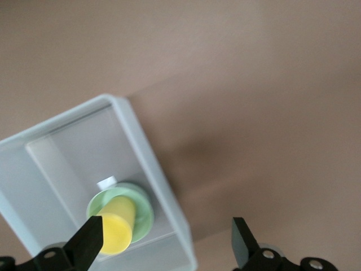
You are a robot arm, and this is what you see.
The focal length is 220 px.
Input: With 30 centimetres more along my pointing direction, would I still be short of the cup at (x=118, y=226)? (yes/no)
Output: No
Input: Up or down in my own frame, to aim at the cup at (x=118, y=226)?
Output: Down
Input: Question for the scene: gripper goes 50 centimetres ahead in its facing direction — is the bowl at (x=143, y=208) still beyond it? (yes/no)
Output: No
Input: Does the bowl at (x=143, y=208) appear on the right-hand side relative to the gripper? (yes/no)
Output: No
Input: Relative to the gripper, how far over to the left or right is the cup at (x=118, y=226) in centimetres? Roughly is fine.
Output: 8 centimetres left
